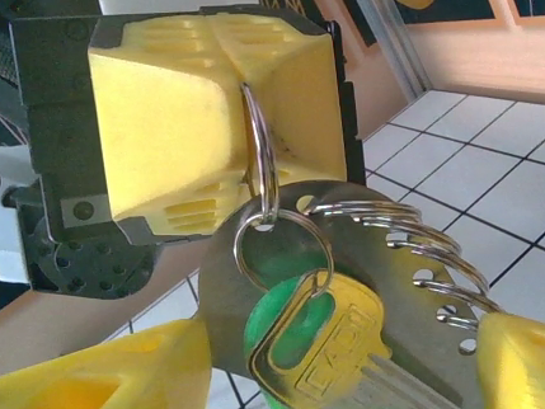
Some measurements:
Operator: How distant is the key located at (319, 343) from the gripper fingertips? Use cm.
Robot: around 0.4 cm
